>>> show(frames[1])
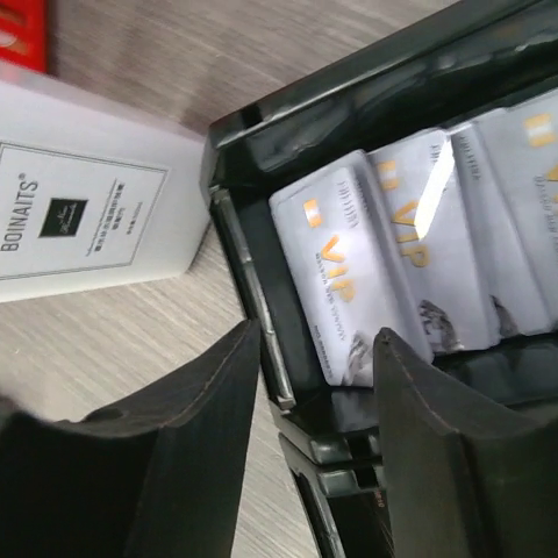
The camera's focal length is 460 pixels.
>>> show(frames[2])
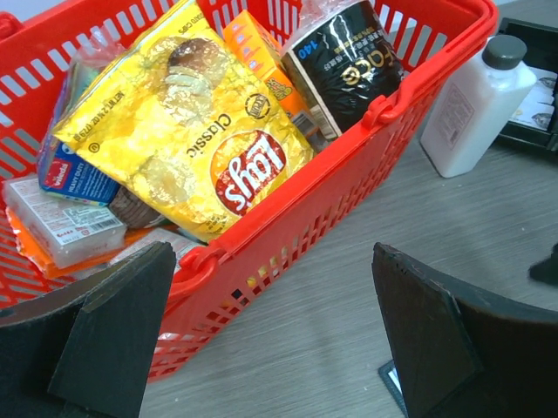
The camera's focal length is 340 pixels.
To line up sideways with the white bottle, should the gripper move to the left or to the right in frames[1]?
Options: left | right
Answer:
left
